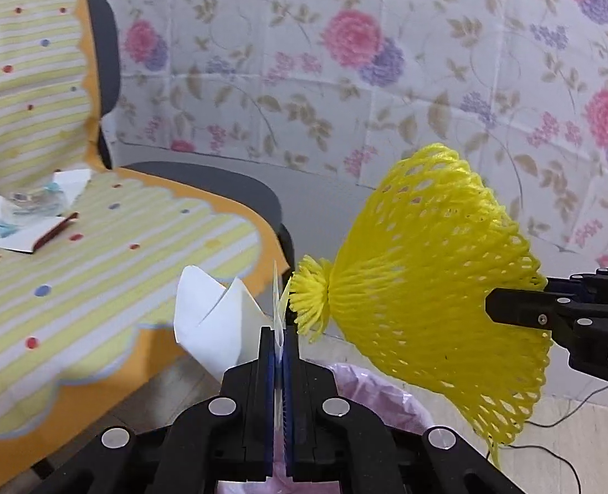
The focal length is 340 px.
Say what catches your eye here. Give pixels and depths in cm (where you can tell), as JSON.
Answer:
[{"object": "white paper scrap", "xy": [212, 320]}, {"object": "cloth-draped chair", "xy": [97, 269], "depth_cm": 26.0}]

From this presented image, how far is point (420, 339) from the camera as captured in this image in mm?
198

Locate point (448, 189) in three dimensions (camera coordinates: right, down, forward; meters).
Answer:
(0.077, -0.031, 0.170)

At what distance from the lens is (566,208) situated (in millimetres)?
508

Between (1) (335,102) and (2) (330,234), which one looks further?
(2) (330,234)

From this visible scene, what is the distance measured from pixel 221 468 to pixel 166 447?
1.3 centimetres

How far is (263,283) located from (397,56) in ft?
1.472

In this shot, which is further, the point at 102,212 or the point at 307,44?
the point at 307,44

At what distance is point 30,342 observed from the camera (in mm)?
176

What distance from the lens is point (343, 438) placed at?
0.068 m

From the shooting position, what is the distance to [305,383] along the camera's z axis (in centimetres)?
8.9

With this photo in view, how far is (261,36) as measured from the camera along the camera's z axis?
559 mm

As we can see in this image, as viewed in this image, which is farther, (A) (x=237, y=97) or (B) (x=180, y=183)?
(A) (x=237, y=97)

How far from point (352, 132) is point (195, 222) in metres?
0.374

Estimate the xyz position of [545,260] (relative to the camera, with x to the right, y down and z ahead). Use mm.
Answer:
(492, 25, 567)

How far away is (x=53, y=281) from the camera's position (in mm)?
234

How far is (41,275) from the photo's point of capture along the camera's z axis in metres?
0.239

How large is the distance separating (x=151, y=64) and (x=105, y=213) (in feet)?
1.661
